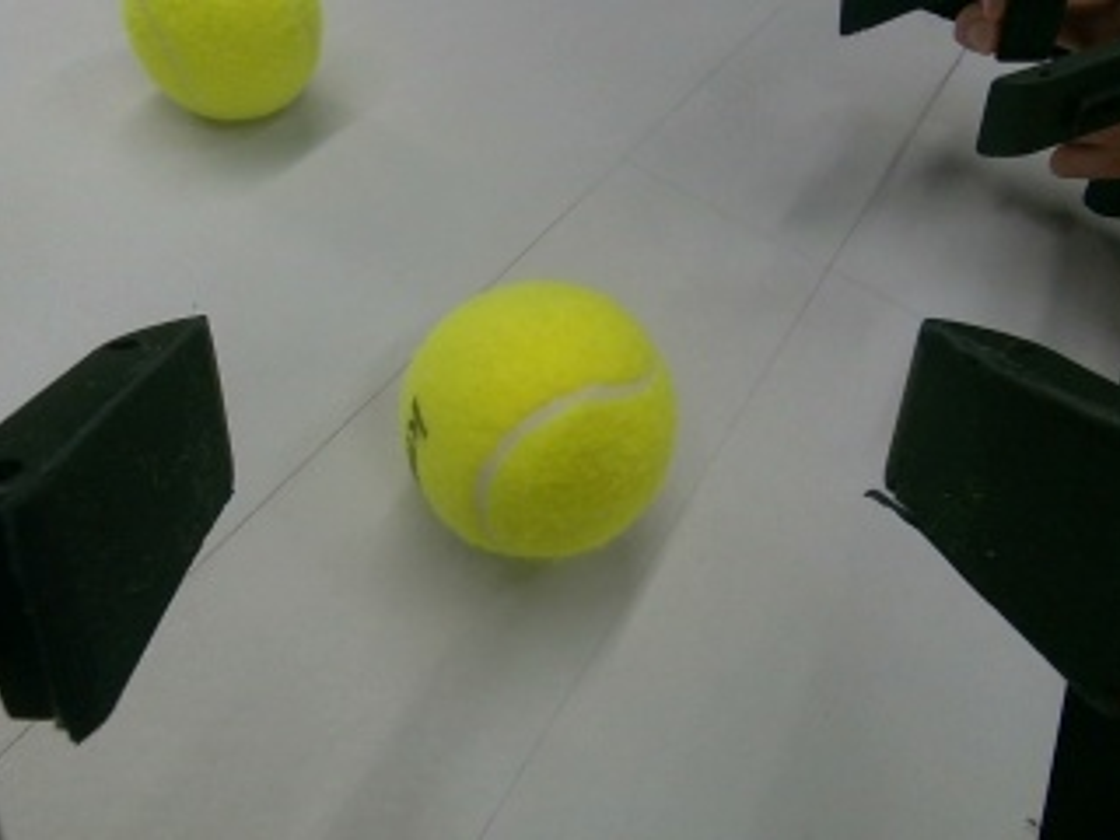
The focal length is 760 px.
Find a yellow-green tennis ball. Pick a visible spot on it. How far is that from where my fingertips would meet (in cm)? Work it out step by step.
Where the fingertips would meet: at (543, 386), depth ≈ 10.8 cm
Yellow-green tennis ball: at (225, 50), depth ≈ 24.8 cm
Forward = object depth − fingertip depth = 24.8 − 10.8 = 14.0 cm
Right of the fingertips ≈ -9.8 cm
Down from the fingertips ≈ -11.6 cm
Total distance = √(forward² + right² + down²) = √(14.0² + (-9.8)² + (-11.6)²) = 20.7 cm
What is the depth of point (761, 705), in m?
0.188
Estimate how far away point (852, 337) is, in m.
0.270
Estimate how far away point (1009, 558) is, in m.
0.079
